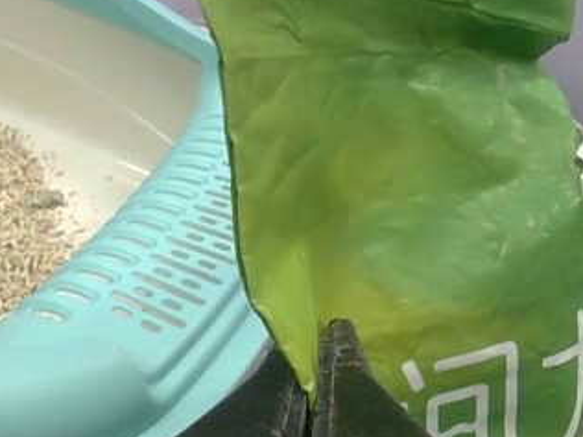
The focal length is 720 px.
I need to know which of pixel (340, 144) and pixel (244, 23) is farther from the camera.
pixel (340, 144)
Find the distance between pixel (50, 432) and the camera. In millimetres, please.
222
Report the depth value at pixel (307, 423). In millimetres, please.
94
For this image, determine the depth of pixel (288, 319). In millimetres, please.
113
